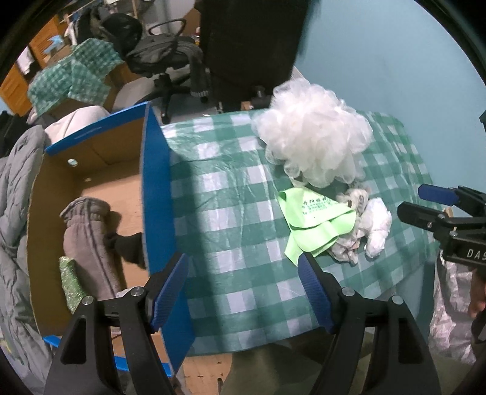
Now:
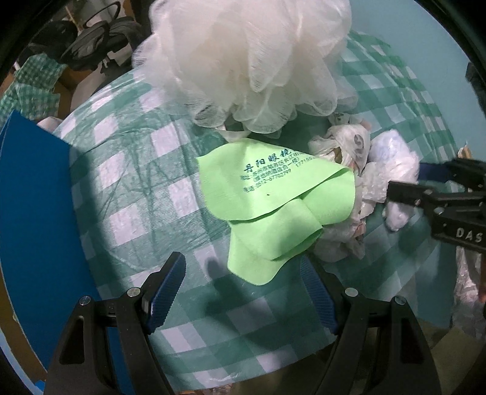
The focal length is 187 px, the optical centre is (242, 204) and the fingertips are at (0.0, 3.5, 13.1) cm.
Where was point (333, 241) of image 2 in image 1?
[342, 246]
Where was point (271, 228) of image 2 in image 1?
[312, 235]
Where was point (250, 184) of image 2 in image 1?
[305, 210]
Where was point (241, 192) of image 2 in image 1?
[301, 213]
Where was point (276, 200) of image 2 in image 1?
[318, 220]
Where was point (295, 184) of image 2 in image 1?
[328, 214]
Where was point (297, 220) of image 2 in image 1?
[327, 232]
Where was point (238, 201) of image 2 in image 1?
[300, 217]
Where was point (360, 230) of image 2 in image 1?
[356, 245]
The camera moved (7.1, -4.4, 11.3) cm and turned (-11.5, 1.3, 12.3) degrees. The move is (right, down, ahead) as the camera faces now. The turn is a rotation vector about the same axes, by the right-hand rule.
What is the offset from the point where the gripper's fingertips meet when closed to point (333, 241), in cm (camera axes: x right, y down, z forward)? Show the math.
In image 1: (342, 246)
Lens distortion: large, but it mostly cancels out here
Without the rotation = (342, 246) rotated by (11.5, -1.3, -12.3) degrees = (338, 187)
Disparity in y = 187 - 241 = -54 px
Pixels from centre = 187 - 204 = -17 px
Depth = (focal length * move down - pixels from centre * move ahead) / disparity = (187 * (-4.4) - (-17) * 11.3) / (-54) = (-822.8 - (-192.1)) / (-54) = -630.7 / (-54) = 11.7 cm
Right of the camera ≈ 6.3 cm
Down from the camera ≈ 2.6 cm
Offset = (right, down, depth) - fingertips = (6.3, 2.6, 11.7) - (0.0, 3.5, 13.1) = (6.3, -0.9, -1.4) cm
Between the fingers? no
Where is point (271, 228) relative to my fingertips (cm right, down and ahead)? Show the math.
In image 1: (312, 235)
Lens distortion: small
Without the rotation = (312, 235) rotated by (11.5, -1.3, -12.3) degrees = (308, 182)
Disparity in y = 182 - 228 = -46 px
Pixels from centre = 182 - 204 = -22 px
Depth = (focal length * move down - pixels from centre * move ahead) / disparity = (187 * (-4.4) - (-22) * 11.3) / (-46) = (-822.8 - (-248.6)) / (-46) = -574.2 / (-46) = 12.5 cm
Right of the camera = (x - centre x) * depth / focal length = (271 - 242) * 12.5 / 187 = 1.9 cm
Down from the camera = (y - centre y) * depth / focal length = (228 - 204) * 12.5 / 187 = 1.6 cm
Offset = (right, down, depth) - fingertips = (1.9, 1.6, 12.5) - (0.0, 3.5, 13.1) = (1.9, -1.9, -0.6) cm
Between the fingers? no
